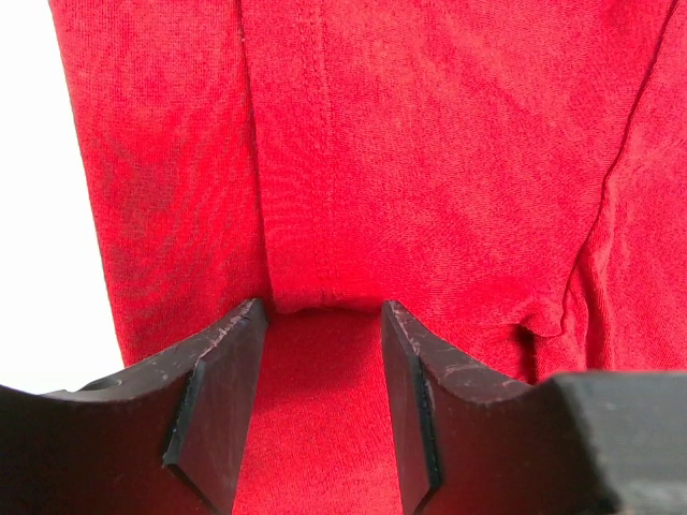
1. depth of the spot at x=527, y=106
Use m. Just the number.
0.153
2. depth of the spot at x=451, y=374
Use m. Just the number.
0.081
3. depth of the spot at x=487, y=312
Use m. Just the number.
0.161
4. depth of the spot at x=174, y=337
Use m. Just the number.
0.147
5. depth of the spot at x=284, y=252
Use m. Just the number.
0.146
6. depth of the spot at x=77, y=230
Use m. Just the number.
0.136
